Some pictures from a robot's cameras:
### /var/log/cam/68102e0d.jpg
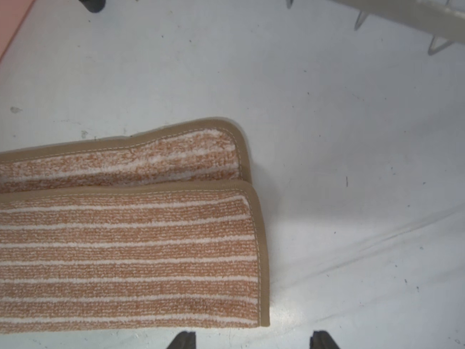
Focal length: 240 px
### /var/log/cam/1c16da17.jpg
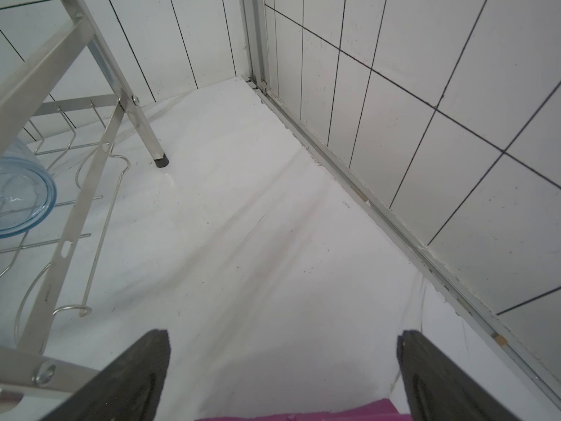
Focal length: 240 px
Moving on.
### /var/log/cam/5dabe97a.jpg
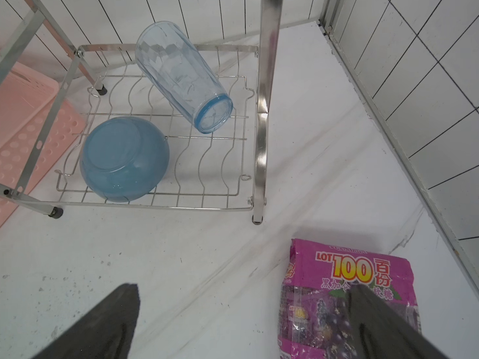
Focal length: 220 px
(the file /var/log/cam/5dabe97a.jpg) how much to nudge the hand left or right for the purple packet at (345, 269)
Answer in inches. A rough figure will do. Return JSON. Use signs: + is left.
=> {"left_in": -4}
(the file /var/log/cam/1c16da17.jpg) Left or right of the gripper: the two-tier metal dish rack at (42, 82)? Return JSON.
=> {"estimate": "left"}
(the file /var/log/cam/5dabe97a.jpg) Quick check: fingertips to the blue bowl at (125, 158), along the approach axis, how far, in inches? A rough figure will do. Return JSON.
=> {"estimate_in": 7}
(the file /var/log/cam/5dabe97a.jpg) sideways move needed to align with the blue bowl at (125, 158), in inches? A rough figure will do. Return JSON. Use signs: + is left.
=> {"left_in": 6}
